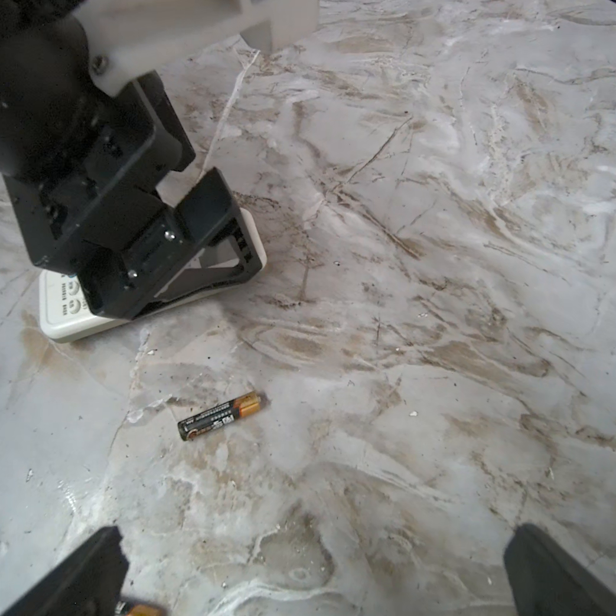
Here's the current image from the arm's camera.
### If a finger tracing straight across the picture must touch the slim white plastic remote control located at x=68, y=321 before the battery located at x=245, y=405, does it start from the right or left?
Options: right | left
left

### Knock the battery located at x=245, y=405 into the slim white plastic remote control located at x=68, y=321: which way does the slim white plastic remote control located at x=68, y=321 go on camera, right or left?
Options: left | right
left

